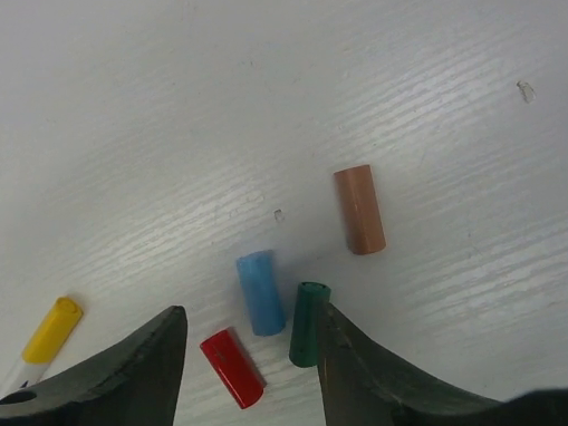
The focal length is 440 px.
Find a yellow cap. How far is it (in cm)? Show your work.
Pixel: (64, 317)
Opposite edges: (33, 362), (73, 301)
Size in pixels = √((73 − 33)² + (362 − 301)²) = 73 px
True size ≈ 3.3 cm
Depth = focal length × true size ÷ size in pixels = 440 × 3.3 ÷ 73 = 19.9 cm
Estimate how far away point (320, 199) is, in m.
0.162
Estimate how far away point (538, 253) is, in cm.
15.0
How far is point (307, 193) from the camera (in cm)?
16.3
